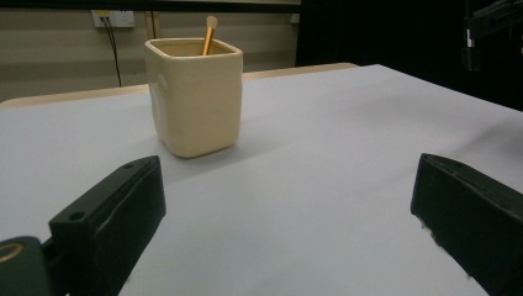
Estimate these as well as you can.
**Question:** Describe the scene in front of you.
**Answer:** A cream-coloured container with a thin stick-like object poking out of it stands on a white tabletop. My two gripper fingers are visible at the left and right edges of the view. Behind the table there is a wall with an outlet and a cable, and a dark area to the right.

**Question:** Not the length, the width: how wide is the cup at pixel (194,94)?
**Answer:** around 9.2 centimeters

**Question:** Estimate the distance from the camera to the cup at pixel (194,94).
**Answer:** around 25.1 centimeters

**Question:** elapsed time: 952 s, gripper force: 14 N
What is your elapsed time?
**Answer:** 952 s

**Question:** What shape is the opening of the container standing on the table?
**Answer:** A square with rounded corners

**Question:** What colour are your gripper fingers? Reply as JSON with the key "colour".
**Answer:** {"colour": "black"}

